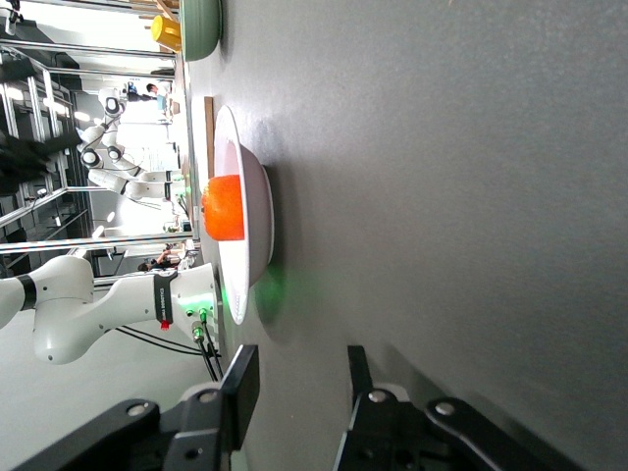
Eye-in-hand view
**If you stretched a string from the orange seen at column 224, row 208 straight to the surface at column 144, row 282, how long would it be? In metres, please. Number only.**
0.658

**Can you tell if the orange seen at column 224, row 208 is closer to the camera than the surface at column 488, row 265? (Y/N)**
N

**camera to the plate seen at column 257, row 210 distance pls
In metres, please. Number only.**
0.312

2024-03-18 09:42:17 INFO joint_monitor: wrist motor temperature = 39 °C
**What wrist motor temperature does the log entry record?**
The log entry records a wrist motor temperature of 39 °C.

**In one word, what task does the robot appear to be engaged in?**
Manipulation

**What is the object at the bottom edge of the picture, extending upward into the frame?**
It is a black two-fingered gripper.

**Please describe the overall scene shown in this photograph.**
The photograph, which appears rotated sideways, shows a grey tabletop with a pale bowl-like dish containing an orange object. White robot arms and metal framing are visible in the background on the left, in what appears to be a laboratory or workshop. Black gripper fingers enter from the lower edge.

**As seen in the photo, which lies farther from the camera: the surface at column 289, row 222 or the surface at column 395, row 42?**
surface at column 289, row 222

